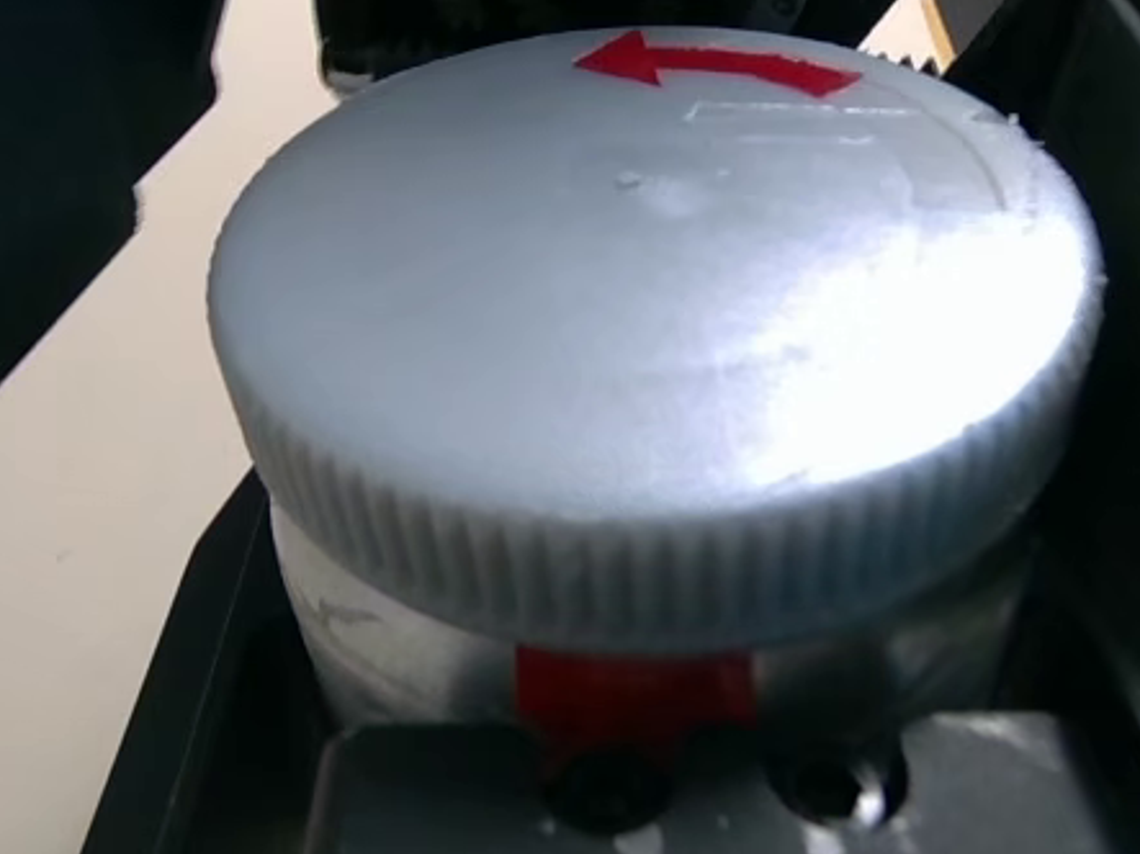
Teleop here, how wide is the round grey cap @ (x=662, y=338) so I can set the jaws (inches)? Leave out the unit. 2.6
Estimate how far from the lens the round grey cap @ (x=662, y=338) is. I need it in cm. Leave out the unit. 7.4
